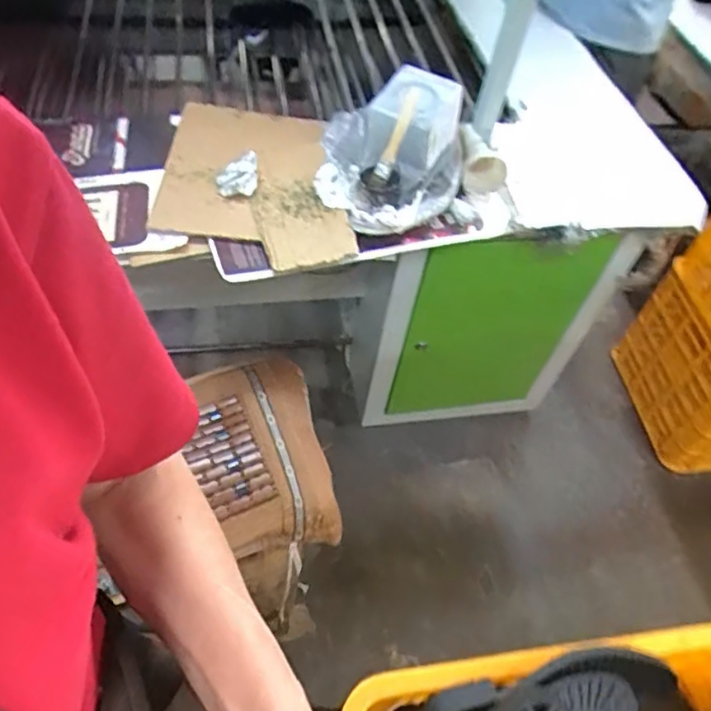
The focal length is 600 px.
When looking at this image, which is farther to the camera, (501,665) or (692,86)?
(692,86)

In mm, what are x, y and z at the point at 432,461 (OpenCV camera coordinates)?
(202, 278, 1564)

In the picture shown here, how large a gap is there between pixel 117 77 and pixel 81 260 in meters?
1.500

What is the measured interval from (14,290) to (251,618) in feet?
0.703

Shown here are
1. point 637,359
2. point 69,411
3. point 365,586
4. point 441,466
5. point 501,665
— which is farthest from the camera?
point 637,359

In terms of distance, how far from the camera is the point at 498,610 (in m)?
1.285

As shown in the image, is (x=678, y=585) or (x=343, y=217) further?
(x=678, y=585)

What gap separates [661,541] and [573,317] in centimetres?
64.1

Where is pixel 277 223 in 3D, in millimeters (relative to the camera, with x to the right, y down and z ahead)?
(-114, -194, 873)

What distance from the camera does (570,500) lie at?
152.3cm

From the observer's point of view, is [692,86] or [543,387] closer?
[543,387]

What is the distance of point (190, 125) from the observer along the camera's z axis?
103.3cm

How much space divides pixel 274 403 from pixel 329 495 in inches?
6.39

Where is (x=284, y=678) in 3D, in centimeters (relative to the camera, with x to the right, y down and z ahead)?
(-3.6, 16.6, 30.7)

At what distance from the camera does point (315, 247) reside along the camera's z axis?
0.843 metres

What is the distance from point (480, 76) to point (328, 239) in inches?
40.82

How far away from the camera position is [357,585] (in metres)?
1.387

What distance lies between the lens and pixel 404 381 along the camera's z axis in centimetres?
146.6

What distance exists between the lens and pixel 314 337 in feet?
5.495

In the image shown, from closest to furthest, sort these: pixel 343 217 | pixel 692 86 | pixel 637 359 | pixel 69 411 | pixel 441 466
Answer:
1. pixel 69 411
2. pixel 343 217
3. pixel 441 466
4. pixel 637 359
5. pixel 692 86

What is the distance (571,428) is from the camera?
1.669 metres

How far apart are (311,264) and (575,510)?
3.447 ft

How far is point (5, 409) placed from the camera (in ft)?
0.647
